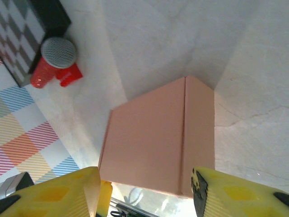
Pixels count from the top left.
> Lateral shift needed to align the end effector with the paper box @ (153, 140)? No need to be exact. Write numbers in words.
Right by nine millimetres.
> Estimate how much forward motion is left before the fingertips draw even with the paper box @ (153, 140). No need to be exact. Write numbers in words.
Seventy millimetres.
